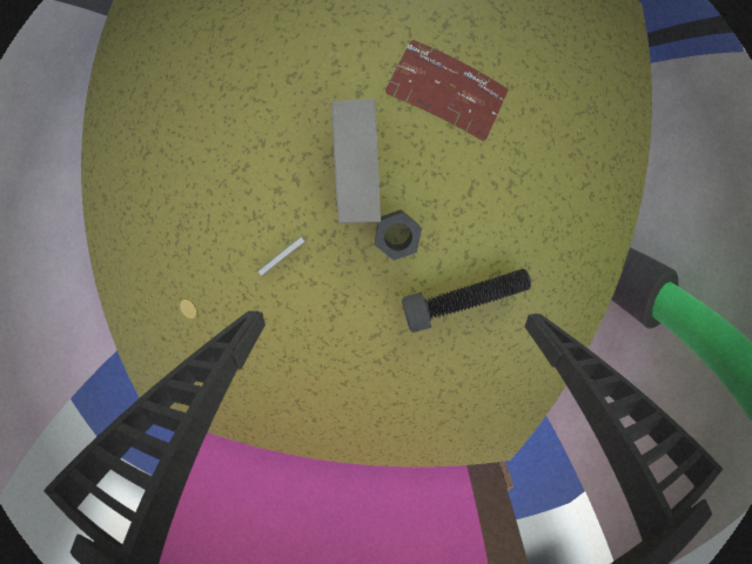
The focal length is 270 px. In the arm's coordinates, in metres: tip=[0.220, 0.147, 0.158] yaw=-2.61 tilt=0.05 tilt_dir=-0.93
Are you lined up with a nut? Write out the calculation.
Nut: pixel (402, 247)
Spot straight below the gripper: (388, 236)
Offset right in the picture: about 0.012 m
Offset up in the picture: about -0.006 m
Picture right, in the arm's axes = (cos(yaw), sin(yaw)) = (cos(-2.61), sin(-2.61)) = (-0.862, -0.507)
Picture up, in the arm's axes = (-sin(yaw), cos(yaw)) = (0.507, -0.862)
Move = offset right * picture right + offset up * picture up = 0.012 * (-0.862, -0.507) + (-0.006) * (0.507, -0.862) = (-0.013, -0.001) m
New position = tip + move = (0.220, 0.147) + (-0.013, -0.001) = (0.207, 0.146) m
Length of the move = sqrt((-0.013)^2 + (-0.001)^2) = 0.013 m
Lined up (within 0.02 m)? 0.013 < 0.02, so yes
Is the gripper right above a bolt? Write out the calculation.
Bolt: pixel (462, 299)
Spot straight below the gripper: (388, 236)
Offset right in the picture: about 0.061 m
Offset up in the picture: about -0.044 m
Picture right, in the arm's axes = (cos(yaw), sin(yaw)) = (cos(-2.61), sin(-2.61)) = (-0.862, -0.507)
Picture up, in the arm's axes = (-sin(yaw), cos(yaw)) = (0.507, -0.862)
Move = offset right * picture right + offset up * picture up = 0.061 * (-0.862, -0.507) + (-0.044) * (0.507, -0.862) = (-0.075, 0.007) m
New position = tip + move = (0.220, 0.147) + (-0.075, 0.007) = (0.145, 0.154) m
Length of the move = sqrt((-0.075)^2 + 0.007^2) = 0.075 m
Lined up (within 0.02 m)? 0.075 >= 0.02, so no
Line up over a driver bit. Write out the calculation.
Driver bit: pixel (282, 255)
Spot straight below the gripper: (388, 236)
Offset right in the picture: about -0.085 m
Offset up in the picture: about -0.015 m
Picture right, in the arm's axes = (cos(yaw), sin(yaw)) = (cos(-2.61), sin(-2.61)) = (-0.862, -0.507)
Picture up, in the arm's axes = (-sin(yaw), cos(yaw)) = (0.507, -0.862)
Move = offset right * picture right + offset up * picture up = -0.085 * (-0.862, -0.507) + (-0.015) * (0.507, -0.862) = (0.066, 0.056) m
New position = tip + move = (0.220, 0.147) + (0.066, 0.056) = (0.286, 0.203) m
Length of the move = sqrt(0.066^2 + 0.056^2) = 0.087 m
Lined up already (within 0.02 m)? 0.087 >= 0.02, so no
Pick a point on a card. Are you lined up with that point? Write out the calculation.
Card: pixel (447, 89)
Spot straight below the gripper: (388, 236)
Offset right in the picture: about 0.043 m
Offset up in the picture: about 0.120 m
Picture right, in the arm's axes = (cos(yaw), sin(yaw)) = (cos(-2.61), sin(-2.61)) = (-0.862, -0.507)
Picture up, in the arm's axes = (-sin(yaw), cos(yaw)) = (0.507, -0.862)
Move = offset right * picture right + offset up * picture up = 0.043 * (-0.862, -0.507) + 0.120 * (0.507, -0.862) = (0.024, -0.125) m
New position = tip + move = (0.220, 0.147) + (0.024, -0.125) = (0.244, 0.022) m
Length of the move = sqrt(0.024^2 + (-0.125)^2) = 0.127 m
Lined up (within 0.02 m)? 0.127 >= 0.02, so no
